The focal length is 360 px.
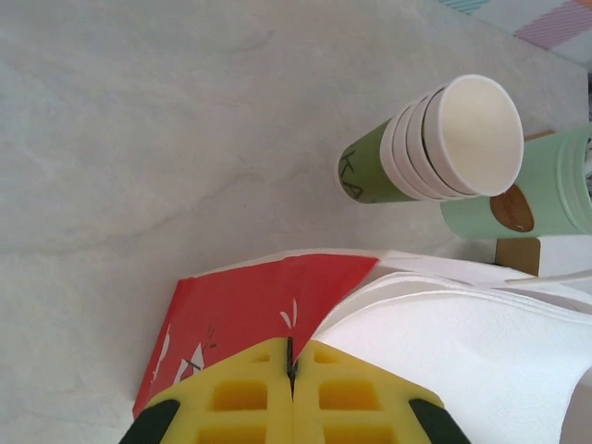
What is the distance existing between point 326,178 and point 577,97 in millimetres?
510

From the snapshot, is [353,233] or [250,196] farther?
[353,233]

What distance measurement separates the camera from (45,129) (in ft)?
0.92

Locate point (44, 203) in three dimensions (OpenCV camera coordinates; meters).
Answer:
(-0.188, -0.015, 0.275)

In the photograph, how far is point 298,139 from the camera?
0.37 meters

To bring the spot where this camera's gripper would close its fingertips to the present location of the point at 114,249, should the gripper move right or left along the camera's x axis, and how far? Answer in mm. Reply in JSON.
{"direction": "left", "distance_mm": 144}

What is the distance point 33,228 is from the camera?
10.69 inches

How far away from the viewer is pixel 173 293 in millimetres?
310

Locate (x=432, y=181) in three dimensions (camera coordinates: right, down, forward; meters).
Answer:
(0.103, -0.030, 0.265)

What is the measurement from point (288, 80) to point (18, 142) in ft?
0.79

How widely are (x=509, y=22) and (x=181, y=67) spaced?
466mm

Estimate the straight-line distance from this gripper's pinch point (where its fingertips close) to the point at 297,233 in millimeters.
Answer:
271

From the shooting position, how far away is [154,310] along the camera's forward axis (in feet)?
0.99

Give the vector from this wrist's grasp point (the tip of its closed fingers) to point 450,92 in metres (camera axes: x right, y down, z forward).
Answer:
(0.115, -0.129, 0.168)

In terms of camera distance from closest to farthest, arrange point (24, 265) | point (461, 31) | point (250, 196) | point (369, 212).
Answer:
point (24, 265) < point (250, 196) < point (369, 212) < point (461, 31)

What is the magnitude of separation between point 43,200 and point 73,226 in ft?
0.09

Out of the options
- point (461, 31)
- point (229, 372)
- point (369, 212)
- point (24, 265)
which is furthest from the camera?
point (461, 31)

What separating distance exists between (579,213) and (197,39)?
0.38 m

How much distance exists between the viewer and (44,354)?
10.55 inches

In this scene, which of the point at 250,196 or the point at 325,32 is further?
the point at 325,32

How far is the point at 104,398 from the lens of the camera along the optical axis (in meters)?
0.28

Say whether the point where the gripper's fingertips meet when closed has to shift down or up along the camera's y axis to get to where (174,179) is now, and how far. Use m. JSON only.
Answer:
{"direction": "up", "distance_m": 0.073}

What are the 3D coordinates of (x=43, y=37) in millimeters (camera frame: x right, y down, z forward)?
(-195, -146, 283)

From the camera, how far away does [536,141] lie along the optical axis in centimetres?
36.7

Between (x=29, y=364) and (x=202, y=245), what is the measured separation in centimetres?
15.3

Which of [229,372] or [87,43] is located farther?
[87,43]

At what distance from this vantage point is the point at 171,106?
1.052 ft
